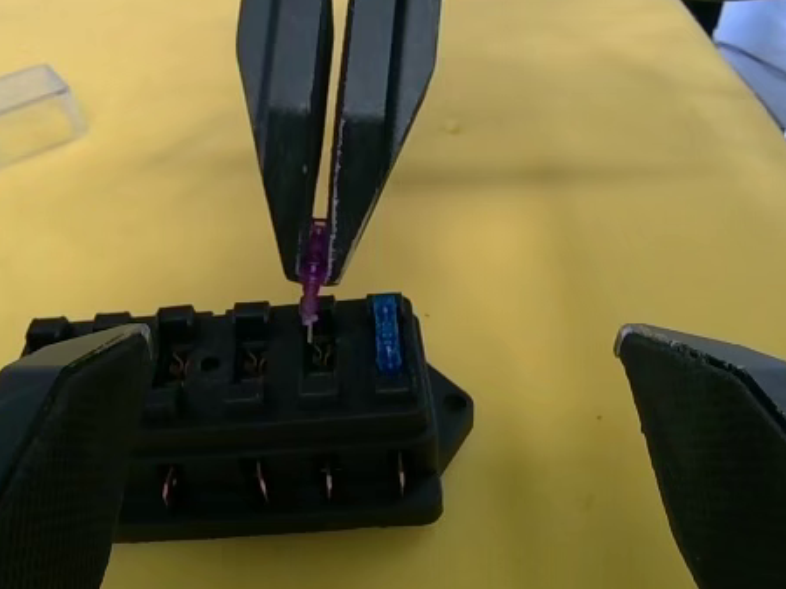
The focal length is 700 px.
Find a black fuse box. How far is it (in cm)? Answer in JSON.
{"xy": [278, 430], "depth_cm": 13.4}
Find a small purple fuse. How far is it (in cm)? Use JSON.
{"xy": [313, 264], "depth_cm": 13.0}
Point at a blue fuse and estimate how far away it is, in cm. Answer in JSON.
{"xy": [386, 331], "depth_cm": 14.5}
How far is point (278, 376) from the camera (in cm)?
14.4
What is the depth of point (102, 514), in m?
0.083
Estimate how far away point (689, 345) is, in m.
0.087
